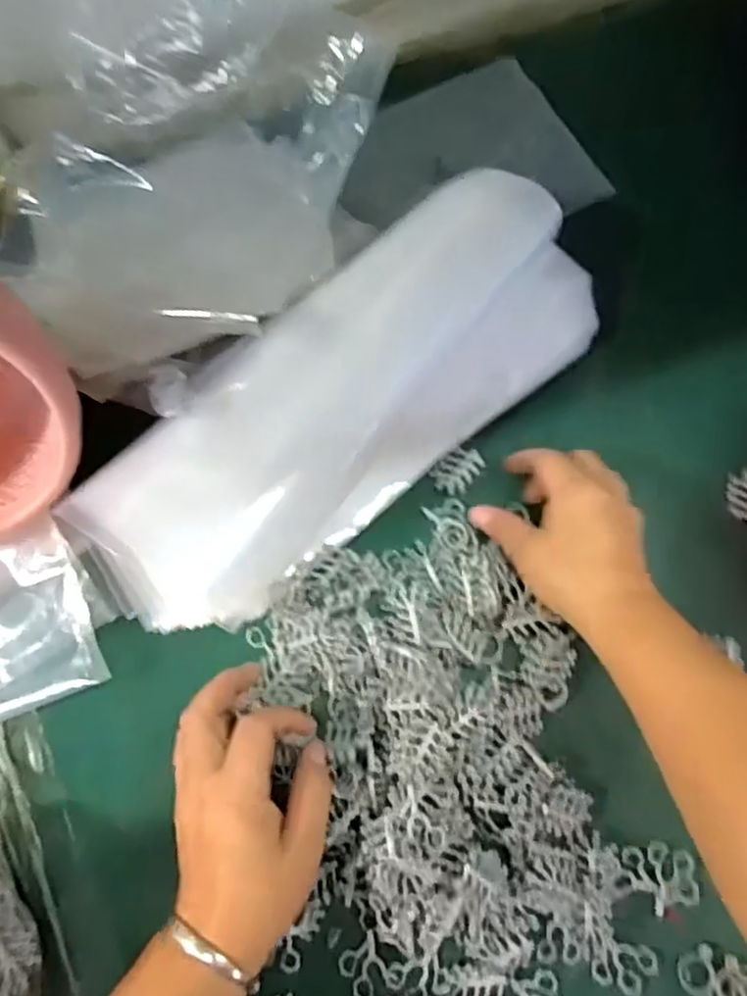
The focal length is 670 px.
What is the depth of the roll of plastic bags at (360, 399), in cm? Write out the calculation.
Edge pixels: (105, 580), (562, 212)
Real span ≈ 36.5 cm
Span in the image = √((562 − 105)² + (580 − 212)²) = 587 px
Distance = focal length × real span / span in the image = 670 × 36.5 / 587 = 41.7 cm
